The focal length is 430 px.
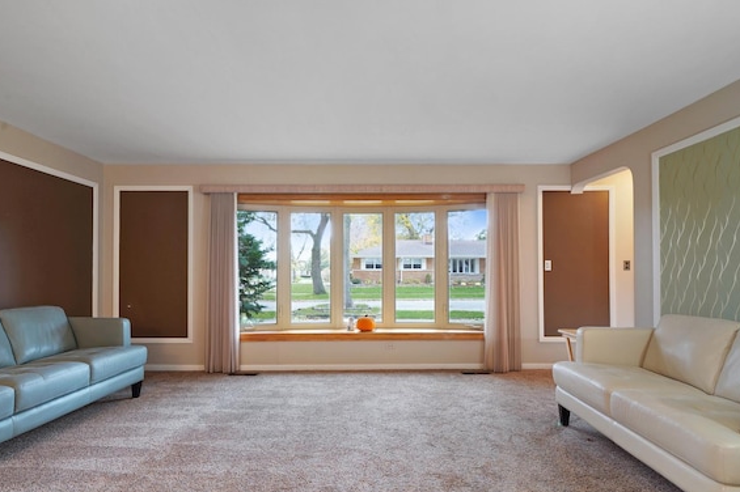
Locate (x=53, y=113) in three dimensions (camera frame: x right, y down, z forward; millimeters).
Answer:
(-2635, -1103, 3537)

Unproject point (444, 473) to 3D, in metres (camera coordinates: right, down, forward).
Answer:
(0.45, 1.37, 2.59)

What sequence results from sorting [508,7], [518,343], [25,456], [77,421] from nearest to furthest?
1. [508,7]
2. [25,456]
3. [77,421]
4. [518,343]

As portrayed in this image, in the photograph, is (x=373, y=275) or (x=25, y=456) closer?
(x=25, y=456)

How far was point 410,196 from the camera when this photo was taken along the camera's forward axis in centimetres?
533

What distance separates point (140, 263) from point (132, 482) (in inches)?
129

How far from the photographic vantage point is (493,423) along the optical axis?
3441 mm

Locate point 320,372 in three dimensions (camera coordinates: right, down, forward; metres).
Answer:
(-0.60, 1.51, 5.11)

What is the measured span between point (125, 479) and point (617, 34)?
3787 mm

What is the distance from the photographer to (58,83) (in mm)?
2969

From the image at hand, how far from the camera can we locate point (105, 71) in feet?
9.17

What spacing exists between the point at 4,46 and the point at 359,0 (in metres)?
2.11

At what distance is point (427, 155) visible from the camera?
495 centimetres

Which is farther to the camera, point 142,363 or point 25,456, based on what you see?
point 142,363

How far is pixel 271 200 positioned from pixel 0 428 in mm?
3395

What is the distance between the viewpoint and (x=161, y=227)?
5.18 m

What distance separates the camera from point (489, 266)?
5.22 metres

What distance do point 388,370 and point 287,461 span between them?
2569mm

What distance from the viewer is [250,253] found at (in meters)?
5.48

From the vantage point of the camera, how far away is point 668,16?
229 cm

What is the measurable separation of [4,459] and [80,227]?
8.96ft

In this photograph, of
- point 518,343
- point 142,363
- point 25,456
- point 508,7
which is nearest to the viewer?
point 508,7
